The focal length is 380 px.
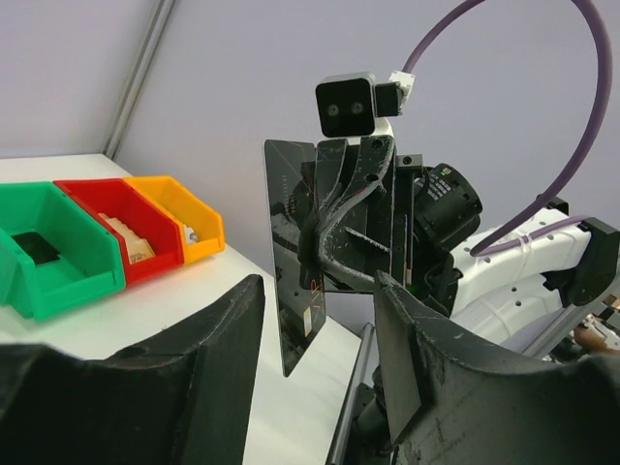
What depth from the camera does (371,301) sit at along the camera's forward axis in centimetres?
84.7

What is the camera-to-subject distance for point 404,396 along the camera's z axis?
9.1cm

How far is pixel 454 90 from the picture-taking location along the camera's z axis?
67.7cm

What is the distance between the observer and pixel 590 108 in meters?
0.627

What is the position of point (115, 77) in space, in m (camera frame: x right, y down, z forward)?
(-0.421, -0.328, 0.791)

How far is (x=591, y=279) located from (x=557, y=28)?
43.5 centimetres

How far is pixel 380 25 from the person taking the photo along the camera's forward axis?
69.8 cm

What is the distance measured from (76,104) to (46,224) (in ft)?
1.104

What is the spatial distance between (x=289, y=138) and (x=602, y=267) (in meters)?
0.578

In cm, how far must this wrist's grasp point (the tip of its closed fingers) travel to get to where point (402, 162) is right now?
13.9

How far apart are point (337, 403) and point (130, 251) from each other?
404 millimetres

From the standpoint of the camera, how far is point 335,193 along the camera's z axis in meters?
0.217

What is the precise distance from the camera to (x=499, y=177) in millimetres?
690

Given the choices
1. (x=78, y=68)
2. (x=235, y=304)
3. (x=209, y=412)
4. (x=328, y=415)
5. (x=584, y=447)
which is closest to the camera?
(x=584, y=447)

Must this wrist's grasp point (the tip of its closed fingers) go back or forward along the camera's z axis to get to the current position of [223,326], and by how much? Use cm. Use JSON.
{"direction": "back", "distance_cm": 5.8}

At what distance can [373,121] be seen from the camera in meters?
0.269

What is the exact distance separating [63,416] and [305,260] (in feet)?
0.421

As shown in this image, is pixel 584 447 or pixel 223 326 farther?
pixel 223 326

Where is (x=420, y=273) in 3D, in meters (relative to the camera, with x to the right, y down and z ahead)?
(0.096, 0.037, 0.342)

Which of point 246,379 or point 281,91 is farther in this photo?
point 281,91

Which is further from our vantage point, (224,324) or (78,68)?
(78,68)

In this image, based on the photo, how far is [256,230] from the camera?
85.6 cm

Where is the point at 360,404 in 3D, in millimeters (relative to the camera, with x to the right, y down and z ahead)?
(73, 273, 600)

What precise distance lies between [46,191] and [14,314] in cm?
18.0

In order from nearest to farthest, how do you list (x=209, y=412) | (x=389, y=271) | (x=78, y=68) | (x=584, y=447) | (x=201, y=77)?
(x=584, y=447) → (x=209, y=412) → (x=389, y=271) → (x=78, y=68) → (x=201, y=77)

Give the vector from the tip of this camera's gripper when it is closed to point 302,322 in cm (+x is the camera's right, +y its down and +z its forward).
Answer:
(-0.6, 1.9, 1.4)

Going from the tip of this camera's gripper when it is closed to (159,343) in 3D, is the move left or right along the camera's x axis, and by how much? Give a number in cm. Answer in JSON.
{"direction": "left", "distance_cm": 3.4}
